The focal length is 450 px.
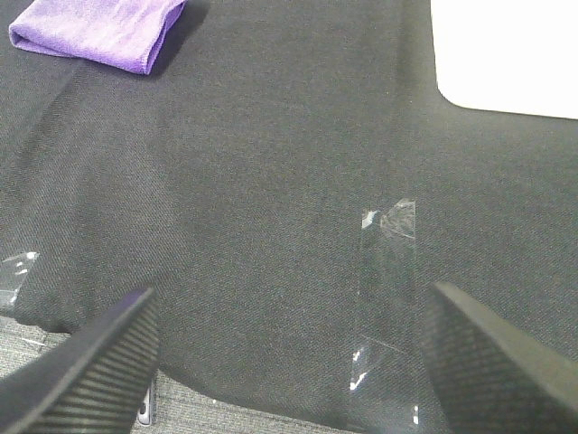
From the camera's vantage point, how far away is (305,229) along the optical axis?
37.6 centimetres

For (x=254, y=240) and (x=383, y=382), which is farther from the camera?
(x=254, y=240)

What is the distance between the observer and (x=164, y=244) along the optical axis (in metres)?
0.37

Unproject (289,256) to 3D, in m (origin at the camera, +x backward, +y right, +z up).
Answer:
(-0.363, 0.000, -0.044)

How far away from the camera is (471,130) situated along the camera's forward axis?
0.43 meters

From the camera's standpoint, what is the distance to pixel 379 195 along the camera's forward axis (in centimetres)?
39.4

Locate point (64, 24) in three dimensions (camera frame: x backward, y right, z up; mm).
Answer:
(-496, -244, 192)

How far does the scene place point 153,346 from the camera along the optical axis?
0.12 meters

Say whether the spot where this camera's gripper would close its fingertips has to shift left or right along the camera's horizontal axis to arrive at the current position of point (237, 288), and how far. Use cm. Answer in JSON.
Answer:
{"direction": "left", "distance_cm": 4.0}

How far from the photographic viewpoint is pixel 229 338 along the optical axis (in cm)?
32.8

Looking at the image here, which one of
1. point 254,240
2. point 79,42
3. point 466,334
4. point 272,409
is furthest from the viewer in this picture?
point 79,42

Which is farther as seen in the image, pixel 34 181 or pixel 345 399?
pixel 34 181

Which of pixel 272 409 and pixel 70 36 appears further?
pixel 70 36

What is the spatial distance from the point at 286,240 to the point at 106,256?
0.474 feet

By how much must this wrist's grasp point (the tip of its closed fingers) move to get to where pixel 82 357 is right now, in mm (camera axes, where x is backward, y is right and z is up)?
(38, -38, 3)

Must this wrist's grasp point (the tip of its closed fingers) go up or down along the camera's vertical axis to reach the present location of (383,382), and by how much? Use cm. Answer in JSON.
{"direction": "down", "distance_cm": 9.3}

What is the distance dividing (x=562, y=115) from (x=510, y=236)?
159 mm

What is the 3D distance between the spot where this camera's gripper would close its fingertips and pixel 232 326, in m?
0.22

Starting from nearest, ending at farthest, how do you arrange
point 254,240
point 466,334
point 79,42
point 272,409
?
point 466,334 < point 272,409 < point 254,240 < point 79,42

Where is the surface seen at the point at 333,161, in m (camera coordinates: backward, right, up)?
(-0.414, 0.041, 0.037)

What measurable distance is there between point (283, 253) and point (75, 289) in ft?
0.53

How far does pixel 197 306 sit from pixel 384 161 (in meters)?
0.21

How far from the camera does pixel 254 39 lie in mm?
505

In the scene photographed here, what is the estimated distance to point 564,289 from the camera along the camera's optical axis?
0.35m

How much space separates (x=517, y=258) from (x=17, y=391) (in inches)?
14.53

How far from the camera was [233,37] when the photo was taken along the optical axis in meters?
0.51

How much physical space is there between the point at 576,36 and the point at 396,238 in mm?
347
